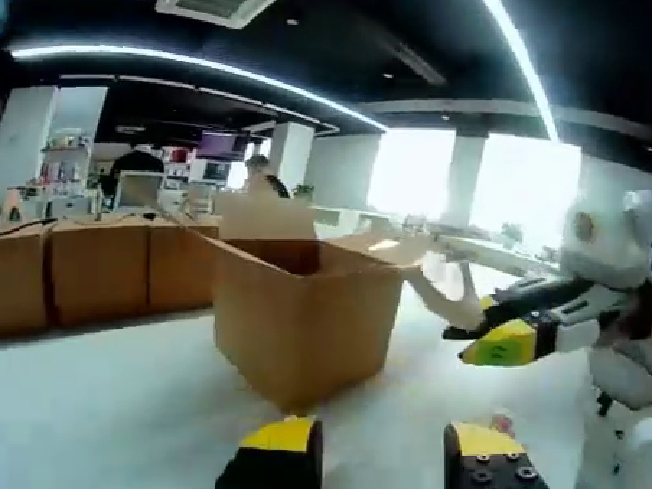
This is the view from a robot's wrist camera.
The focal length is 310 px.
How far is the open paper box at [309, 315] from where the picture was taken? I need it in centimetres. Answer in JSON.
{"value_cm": 14.5}
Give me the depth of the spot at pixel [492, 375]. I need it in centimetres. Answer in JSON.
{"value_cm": 21.3}
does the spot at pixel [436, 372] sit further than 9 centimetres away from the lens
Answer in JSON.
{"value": true}
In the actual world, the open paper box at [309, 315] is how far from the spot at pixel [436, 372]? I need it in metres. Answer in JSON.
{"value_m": 0.136}
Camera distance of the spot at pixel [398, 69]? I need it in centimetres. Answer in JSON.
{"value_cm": 336.2}
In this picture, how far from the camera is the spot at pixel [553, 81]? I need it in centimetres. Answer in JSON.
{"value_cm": 225.4}
